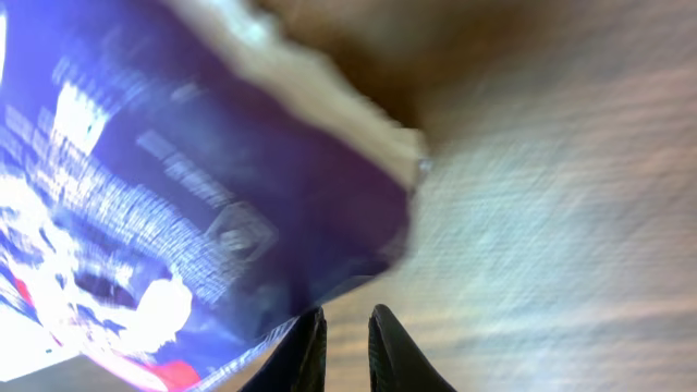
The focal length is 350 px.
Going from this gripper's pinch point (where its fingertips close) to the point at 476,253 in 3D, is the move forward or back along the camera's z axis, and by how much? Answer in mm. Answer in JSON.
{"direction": "forward", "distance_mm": 26}

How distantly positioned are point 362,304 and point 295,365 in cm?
8.8

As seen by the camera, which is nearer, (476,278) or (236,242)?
(236,242)

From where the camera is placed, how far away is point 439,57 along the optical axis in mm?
93

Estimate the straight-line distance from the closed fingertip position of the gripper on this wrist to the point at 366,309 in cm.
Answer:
5.7

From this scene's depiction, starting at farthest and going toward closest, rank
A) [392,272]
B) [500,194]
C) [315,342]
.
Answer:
[392,272] → [500,194] → [315,342]

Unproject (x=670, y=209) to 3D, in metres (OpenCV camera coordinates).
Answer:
(0.090, 0.004, 0.097)

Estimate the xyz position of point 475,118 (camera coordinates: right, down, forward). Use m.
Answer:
(0.036, -0.021, 0.098)

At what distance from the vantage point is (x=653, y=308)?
0.372 feet

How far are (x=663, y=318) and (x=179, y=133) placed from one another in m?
0.159

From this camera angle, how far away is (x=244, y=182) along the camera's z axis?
9.0 cm

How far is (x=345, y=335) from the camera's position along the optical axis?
162mm

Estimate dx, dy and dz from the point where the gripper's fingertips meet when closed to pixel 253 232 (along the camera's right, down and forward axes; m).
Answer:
(-0.024, -0.025, -0.003)

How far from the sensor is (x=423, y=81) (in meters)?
0.097

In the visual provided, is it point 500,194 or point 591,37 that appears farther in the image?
point 500,194

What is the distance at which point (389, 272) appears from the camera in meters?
0.135

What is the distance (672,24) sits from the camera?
0.253ft

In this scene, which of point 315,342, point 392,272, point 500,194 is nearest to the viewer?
point 315,342

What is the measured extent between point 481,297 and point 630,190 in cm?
5.9

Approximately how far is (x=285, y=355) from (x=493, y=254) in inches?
3.21

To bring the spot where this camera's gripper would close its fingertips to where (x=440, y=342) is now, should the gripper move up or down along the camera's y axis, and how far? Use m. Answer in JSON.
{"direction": "down", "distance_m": 0.027}

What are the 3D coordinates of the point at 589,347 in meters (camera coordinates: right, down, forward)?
(0.090, 0.056, 0.128)

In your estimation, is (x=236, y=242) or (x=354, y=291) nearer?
(x=236, y=242)

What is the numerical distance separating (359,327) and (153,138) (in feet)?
0.371

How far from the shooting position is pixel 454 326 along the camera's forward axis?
14.1 centimetres

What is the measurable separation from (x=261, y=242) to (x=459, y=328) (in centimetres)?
9.3

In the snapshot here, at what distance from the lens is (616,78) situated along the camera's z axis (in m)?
0.085
